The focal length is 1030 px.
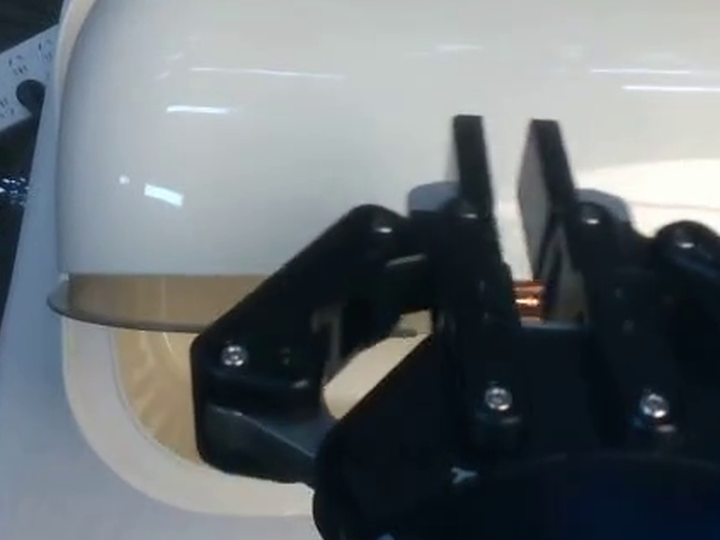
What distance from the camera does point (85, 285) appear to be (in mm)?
339

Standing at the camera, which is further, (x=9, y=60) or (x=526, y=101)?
(x=9, y=60)

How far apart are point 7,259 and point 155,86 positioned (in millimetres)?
1124

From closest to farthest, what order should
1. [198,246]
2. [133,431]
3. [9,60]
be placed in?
[198,246]
[133,431]
[9,60]

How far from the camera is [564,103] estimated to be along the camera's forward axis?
329 mm

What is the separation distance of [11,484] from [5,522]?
23 mm

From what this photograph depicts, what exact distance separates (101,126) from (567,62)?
0.490ft

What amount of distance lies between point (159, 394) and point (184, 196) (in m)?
0.21

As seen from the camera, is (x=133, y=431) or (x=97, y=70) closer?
(x=97, y=70)

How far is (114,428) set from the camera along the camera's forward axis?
1.473 ft

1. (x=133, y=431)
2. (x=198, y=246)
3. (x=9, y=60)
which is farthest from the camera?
(x=9, y=60)

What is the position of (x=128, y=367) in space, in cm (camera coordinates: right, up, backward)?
(-10.6, -4.4, -47.1)

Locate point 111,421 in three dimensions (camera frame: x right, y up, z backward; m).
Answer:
(-0.108, -0.066, -0.449)

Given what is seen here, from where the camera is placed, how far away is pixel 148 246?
32.6cm

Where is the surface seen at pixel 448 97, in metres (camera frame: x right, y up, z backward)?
(0.028, 0.054, -0.328)

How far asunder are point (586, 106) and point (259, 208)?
0.11 metres

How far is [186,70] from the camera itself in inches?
13.04

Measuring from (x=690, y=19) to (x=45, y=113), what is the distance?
34.2 cm

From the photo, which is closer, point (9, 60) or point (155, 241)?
point (155, 241)

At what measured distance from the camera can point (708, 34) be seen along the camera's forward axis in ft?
1.10

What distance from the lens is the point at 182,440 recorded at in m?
0.48

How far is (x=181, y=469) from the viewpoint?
1.491ft

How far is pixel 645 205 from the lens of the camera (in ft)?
1.07
